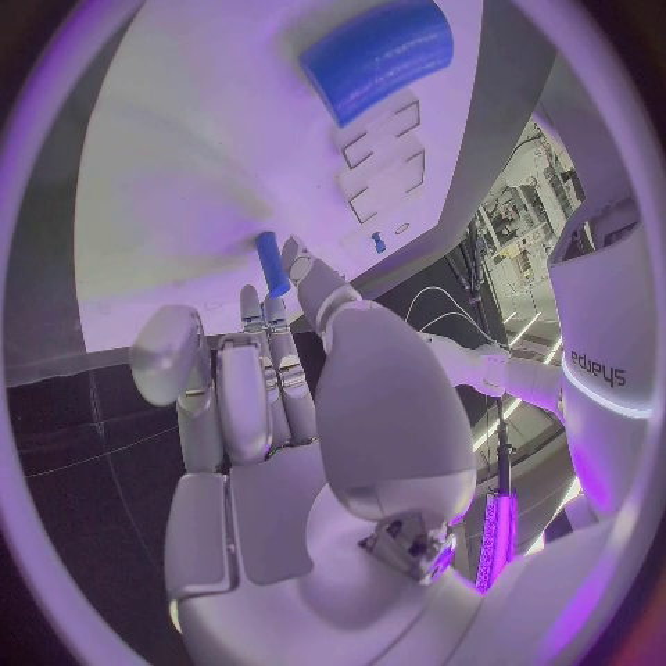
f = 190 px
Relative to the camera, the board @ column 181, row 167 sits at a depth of 6.3 centimetres.
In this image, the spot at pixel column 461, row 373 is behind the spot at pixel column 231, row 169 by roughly 30.2 centimetres.
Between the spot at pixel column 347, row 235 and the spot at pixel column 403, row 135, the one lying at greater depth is the spot at pixel column 347, row 235.
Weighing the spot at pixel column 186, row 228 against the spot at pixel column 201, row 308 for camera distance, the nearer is the spot at pixel column 186, row 228.
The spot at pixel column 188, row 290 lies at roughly 14.4 centimetres from the camera.
